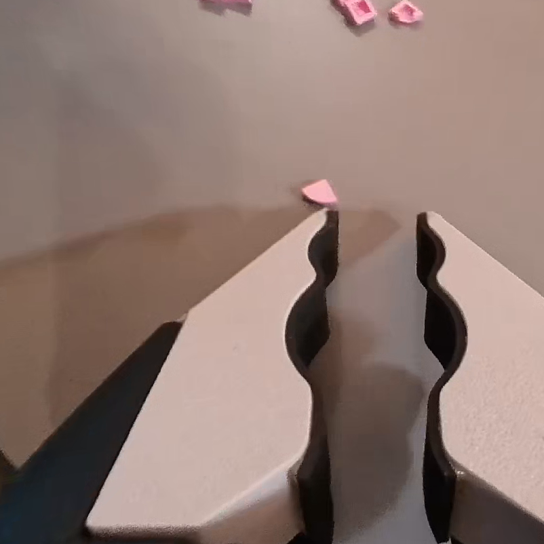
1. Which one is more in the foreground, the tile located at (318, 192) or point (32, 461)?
Point (32, 461)
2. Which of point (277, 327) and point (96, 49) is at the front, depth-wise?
Point (277, 327)
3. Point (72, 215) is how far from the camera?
168 millimeters
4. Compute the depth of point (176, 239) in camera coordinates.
163 millimeters
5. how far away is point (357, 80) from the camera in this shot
172 millimeters
